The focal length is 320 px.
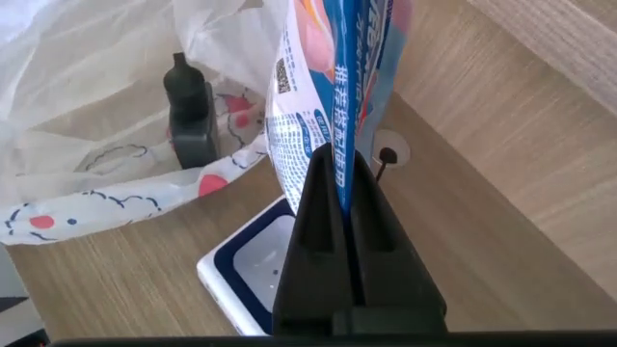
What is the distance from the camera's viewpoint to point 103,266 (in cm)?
29.5

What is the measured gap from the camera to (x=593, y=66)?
0.488 ft

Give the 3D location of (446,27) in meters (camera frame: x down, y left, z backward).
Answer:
(-0.164, -0.156, -0.354)

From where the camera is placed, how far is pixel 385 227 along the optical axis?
84 millimetres

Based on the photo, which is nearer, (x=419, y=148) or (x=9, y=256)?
(x=9, y=256)

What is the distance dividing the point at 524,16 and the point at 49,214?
1.067ft

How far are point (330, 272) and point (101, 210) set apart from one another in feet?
0.755

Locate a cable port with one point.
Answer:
[388, 153]

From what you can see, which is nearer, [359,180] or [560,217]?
[359,180]

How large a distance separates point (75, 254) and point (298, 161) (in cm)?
27.9

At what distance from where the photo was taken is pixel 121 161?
0.342 m

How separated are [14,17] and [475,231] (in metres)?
0.479

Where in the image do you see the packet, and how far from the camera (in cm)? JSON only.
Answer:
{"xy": [322, 87], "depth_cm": 10.6}

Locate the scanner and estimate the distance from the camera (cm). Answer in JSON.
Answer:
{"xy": [253, 275], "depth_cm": 26.0}

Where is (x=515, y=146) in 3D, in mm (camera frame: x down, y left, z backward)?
(-30, -237, -359)

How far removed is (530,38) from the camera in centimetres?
15.9

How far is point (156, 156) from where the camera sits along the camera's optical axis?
0.353 m

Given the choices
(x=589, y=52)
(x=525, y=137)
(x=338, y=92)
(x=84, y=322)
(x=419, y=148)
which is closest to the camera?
(x=338, y=92)

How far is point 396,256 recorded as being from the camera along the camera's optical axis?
7.7 cm

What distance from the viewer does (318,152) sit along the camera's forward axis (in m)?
0.109
